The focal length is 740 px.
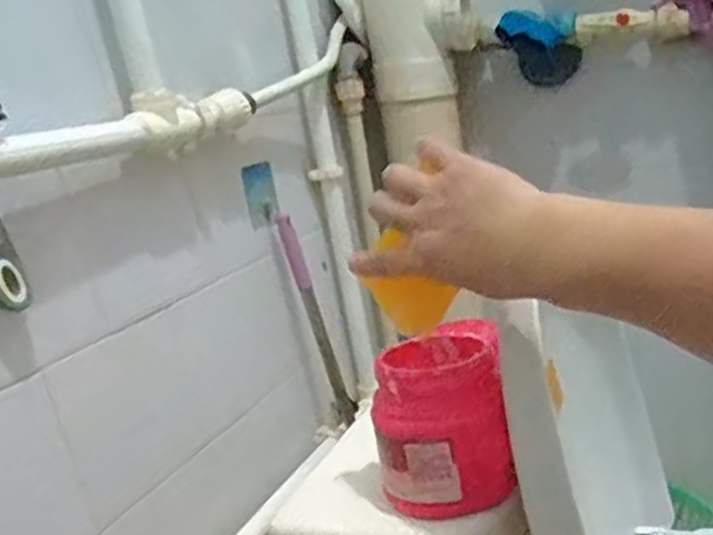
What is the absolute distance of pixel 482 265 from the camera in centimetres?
41.3

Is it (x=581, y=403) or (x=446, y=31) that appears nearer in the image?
(x=581, y=403)

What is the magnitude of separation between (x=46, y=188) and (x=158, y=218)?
129 mm

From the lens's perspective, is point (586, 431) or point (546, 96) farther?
point (546, 96)

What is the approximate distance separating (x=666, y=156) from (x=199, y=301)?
69.8 centimetres

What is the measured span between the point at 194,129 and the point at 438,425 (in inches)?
15.43

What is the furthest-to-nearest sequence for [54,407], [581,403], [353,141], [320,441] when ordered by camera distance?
1. [353,141]
2. [320,441]
3. [581,403]
4. [54,407]

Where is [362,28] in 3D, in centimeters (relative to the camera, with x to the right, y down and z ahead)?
(1.7, -32.2, 105.9)

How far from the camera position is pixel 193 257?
798 mm

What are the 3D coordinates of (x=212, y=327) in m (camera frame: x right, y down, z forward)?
(-0.146, 0.066, 0.823)

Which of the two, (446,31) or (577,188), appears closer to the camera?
(446,31)

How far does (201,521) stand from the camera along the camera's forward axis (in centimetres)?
76.7

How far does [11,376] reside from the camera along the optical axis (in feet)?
1.960

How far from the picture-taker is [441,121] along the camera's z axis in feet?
3.575

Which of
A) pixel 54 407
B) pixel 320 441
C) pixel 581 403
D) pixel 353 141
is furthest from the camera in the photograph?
pixel 353 141

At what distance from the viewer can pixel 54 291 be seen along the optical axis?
0.641 m

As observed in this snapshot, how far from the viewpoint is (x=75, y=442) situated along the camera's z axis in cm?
65.0

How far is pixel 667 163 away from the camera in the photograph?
1061mm

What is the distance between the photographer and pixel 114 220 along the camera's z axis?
0.705 metres

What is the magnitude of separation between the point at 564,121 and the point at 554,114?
0.018m

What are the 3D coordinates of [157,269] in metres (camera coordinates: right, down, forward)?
(-0.181, 0.005, 0.752)

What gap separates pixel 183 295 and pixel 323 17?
469 mm

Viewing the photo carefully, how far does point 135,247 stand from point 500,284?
1.375 feet
